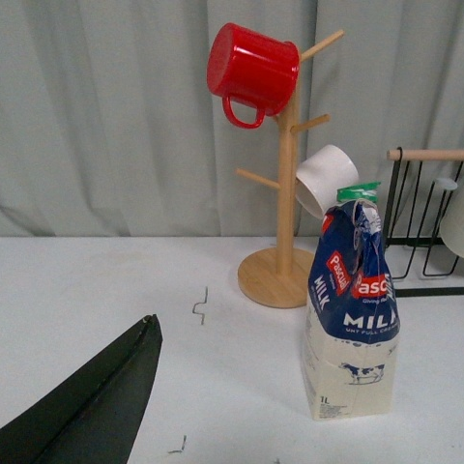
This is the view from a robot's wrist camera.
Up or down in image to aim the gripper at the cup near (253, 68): up
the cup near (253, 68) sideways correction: left 3.0 cm
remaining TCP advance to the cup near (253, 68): 30.5 cm
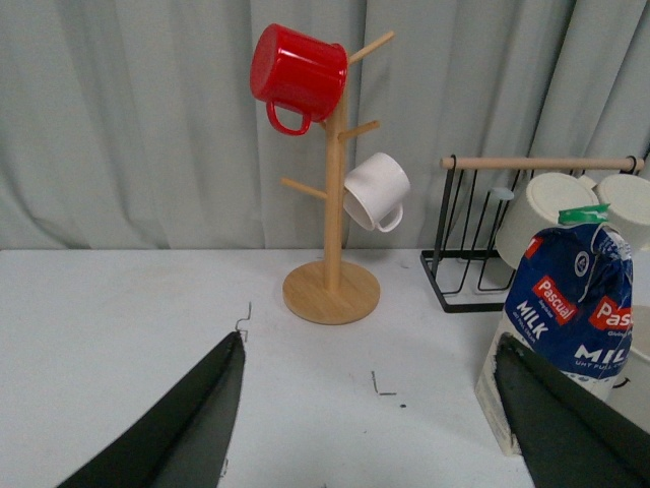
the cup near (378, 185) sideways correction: right 5.2 cm
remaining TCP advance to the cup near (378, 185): 36.2 cm
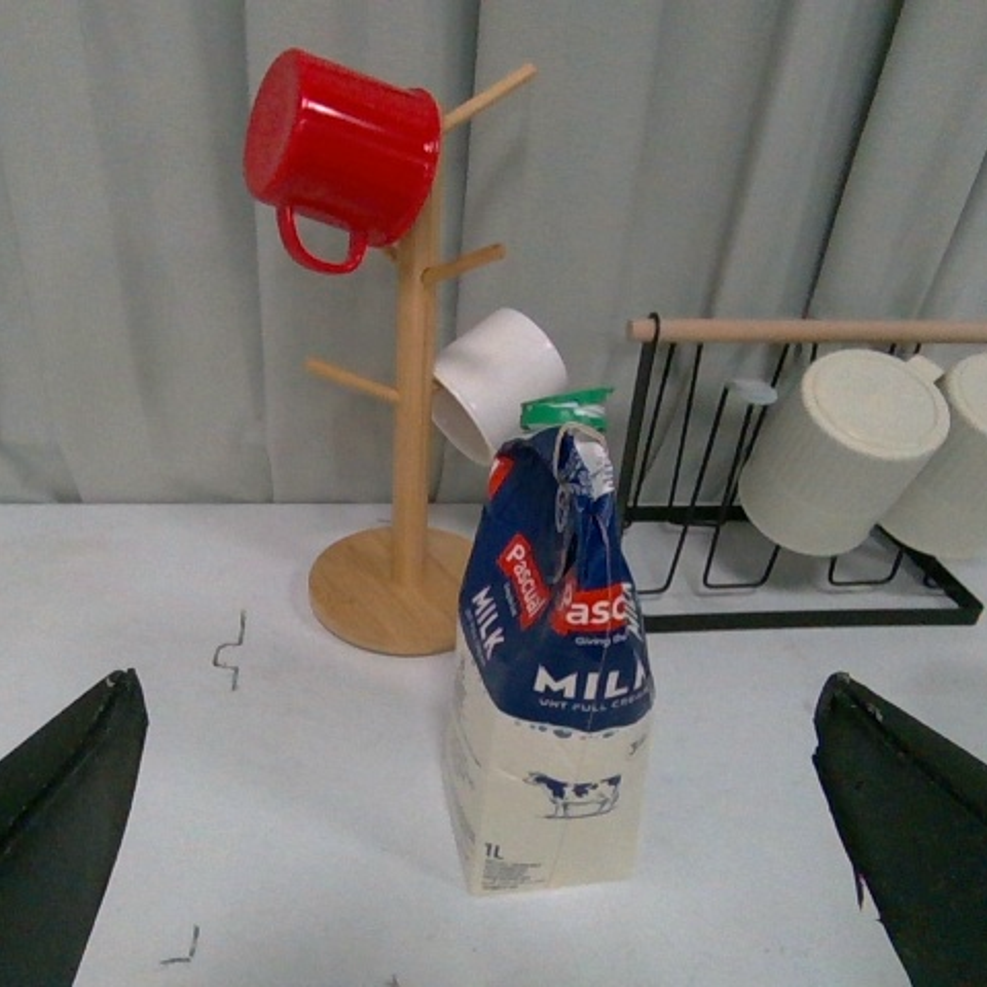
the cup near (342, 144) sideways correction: left 2.9 cm
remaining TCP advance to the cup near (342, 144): 30.5 cm
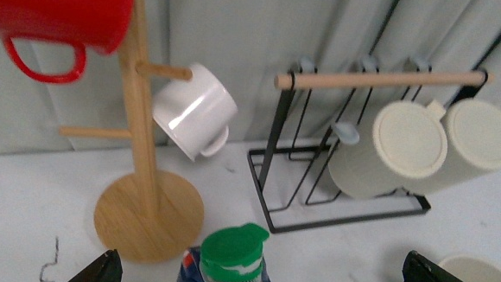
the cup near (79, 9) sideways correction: left 8.4 cm
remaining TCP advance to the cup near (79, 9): 12.2 cm
